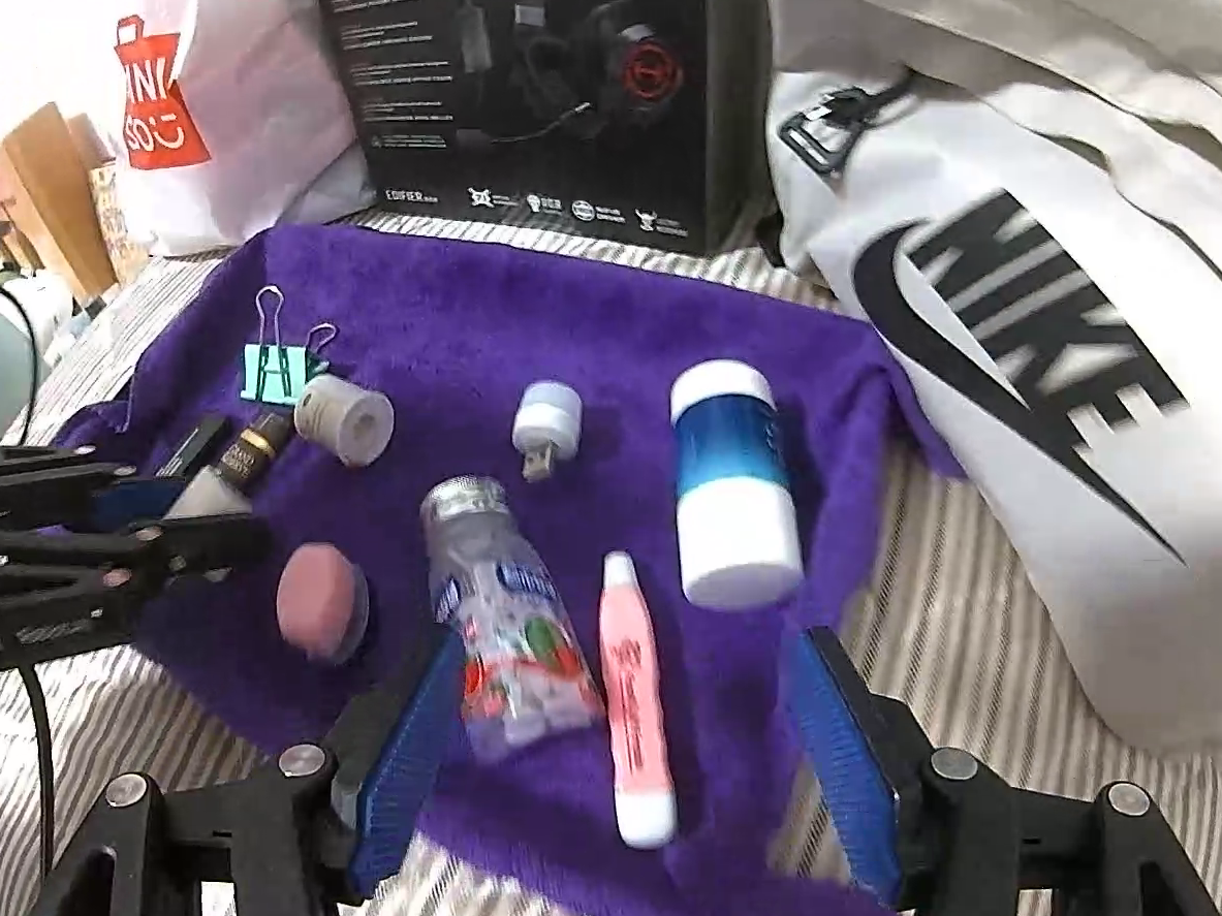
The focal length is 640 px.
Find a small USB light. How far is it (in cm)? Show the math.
Location: (544, 422)
Opposite edges: (546, 381), (546, 478)
Size in the image = 478 − 381 = 97 px
Actual size ≈ 3.5 cm
Depth = focal length × actual size / size in the image = 640 × 3.5 / 97 = 23.1 cm
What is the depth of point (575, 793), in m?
0.166
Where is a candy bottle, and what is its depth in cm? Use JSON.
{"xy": [513, 629], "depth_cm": 16.0}
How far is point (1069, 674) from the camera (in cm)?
17.4
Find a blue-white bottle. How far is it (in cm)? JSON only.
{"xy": [735, 484], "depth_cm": 18.1}
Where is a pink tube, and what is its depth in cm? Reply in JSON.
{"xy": [637, 701], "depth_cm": 17.0}
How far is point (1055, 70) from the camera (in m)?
0.134
